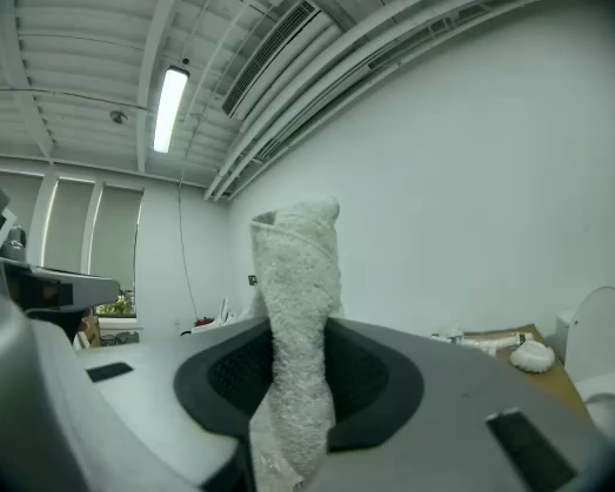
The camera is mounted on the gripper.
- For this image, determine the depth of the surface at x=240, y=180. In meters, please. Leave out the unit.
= 2.99
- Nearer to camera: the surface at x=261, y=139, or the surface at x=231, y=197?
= surface at x=261, y=139
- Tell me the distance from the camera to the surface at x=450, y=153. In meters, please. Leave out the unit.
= 0.84
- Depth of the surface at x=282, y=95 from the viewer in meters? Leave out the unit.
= 1.20
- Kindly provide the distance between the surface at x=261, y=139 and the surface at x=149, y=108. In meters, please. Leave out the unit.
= 1.43
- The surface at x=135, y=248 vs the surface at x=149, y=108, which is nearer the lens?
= surface at x=149, y=108
